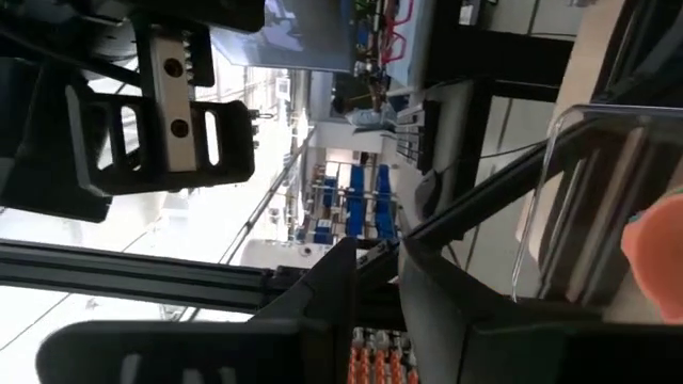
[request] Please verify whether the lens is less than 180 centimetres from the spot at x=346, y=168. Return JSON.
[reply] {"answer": false}
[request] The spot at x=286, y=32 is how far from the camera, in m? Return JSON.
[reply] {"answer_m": 0.919}
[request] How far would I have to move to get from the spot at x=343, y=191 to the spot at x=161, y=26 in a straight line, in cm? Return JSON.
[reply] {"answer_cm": 418.8}
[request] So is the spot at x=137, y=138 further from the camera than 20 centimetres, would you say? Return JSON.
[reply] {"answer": false}
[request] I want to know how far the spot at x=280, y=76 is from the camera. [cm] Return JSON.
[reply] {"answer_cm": 419.3}
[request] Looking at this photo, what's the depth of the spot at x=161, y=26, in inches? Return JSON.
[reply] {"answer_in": 4.5}
